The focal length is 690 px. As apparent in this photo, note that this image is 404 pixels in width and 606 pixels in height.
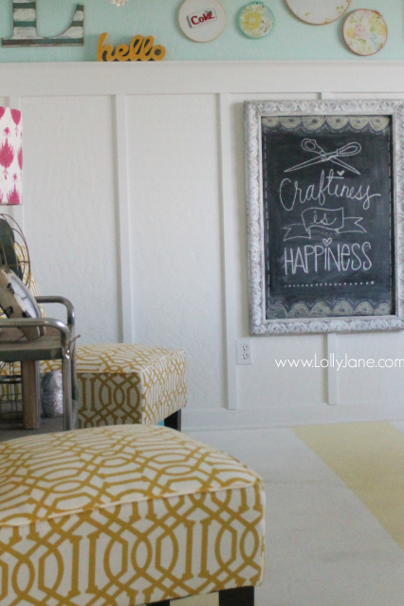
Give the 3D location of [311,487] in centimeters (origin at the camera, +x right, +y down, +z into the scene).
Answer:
(37, 62, 237)

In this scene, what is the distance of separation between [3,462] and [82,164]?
6.98ft

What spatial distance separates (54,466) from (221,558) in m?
0.31

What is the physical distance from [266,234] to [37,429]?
5.71ft

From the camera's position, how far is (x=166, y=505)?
110 centimetres

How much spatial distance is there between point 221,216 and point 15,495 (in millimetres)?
2262

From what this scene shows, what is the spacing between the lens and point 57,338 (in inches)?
74.0

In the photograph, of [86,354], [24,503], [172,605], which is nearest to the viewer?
[24,503]

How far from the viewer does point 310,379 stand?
10.8 feet

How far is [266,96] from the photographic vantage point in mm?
3159

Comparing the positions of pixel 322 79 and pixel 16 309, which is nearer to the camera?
pixel 16 309

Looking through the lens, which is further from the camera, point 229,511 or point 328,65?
point 328,65

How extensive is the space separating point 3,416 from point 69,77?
1.78 m

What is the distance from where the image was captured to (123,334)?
3.19m

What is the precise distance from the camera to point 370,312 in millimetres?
3260

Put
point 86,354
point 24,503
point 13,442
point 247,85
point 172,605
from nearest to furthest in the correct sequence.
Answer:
point 24,503
point 13,442
point 172,605
point 86,354
point 247,85

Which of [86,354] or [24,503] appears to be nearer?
[24,503]

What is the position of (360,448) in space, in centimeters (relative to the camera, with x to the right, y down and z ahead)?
(65, 59, 284)

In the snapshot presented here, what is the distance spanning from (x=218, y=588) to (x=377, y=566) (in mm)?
768

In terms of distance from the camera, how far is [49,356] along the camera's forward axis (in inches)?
64.6

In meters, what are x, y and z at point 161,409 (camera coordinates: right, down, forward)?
(-0.14, 0.37, 2.45)

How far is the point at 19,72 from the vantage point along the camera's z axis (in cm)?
307

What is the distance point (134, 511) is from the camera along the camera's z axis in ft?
3.56
